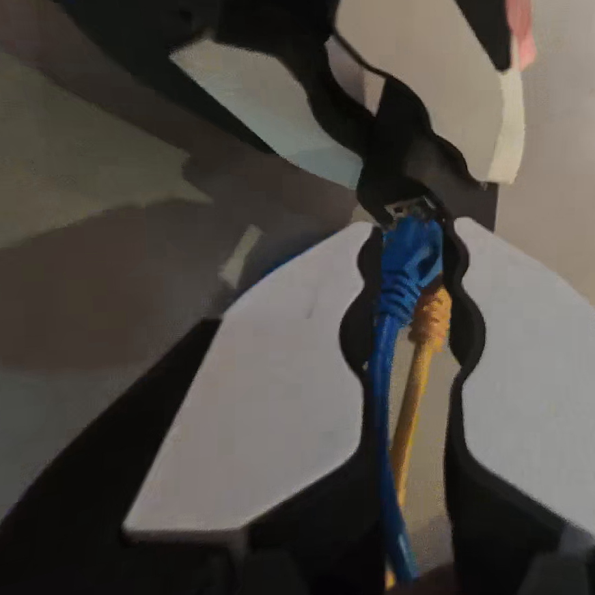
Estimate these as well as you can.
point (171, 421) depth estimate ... 8.2 centimetres
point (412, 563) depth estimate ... 12.4 centimetres
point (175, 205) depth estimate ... 18.6 centimetres
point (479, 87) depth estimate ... 12.1 centimetres
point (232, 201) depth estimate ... 19.4 centimetres
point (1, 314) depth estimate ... 16.6 centimetres
